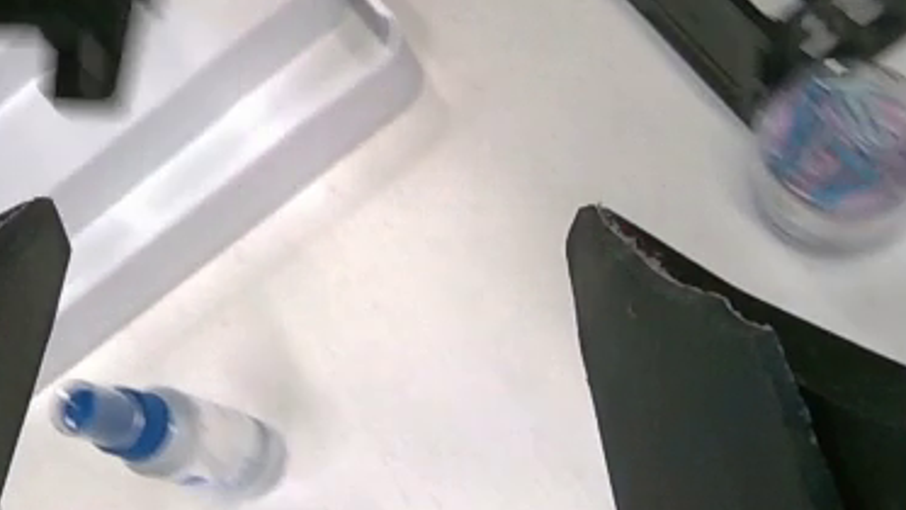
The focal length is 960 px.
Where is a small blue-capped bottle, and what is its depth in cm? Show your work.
Pixel: (173, 435)
Edges: (152, 476), (179, 390)
Span in the image = sqrt((179 - 152)**2 + (476 - 390)**2) = 90 px
True span ~ 3.0 cm
Depth = focal length * true span / span in the image = 960 * 3.0 / 90 = 32.0 cm
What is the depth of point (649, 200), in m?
0.39
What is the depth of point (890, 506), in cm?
6.2
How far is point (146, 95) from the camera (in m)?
0.50
